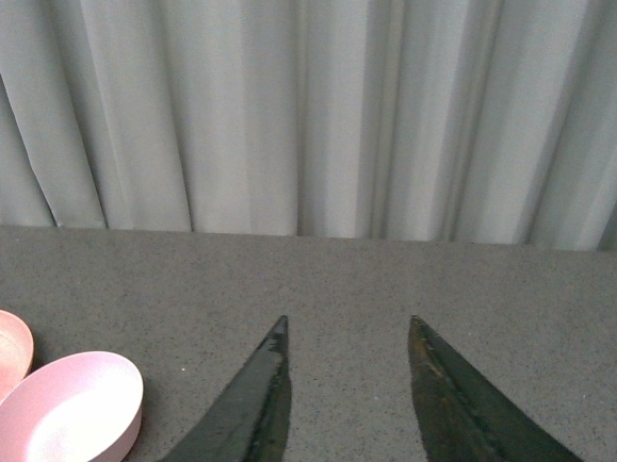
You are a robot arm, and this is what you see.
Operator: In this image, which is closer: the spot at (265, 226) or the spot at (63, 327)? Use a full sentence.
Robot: Between the spot at (265, 226) and the spot at (63, 327), the one closer to the camera is the spot at (63, 327).
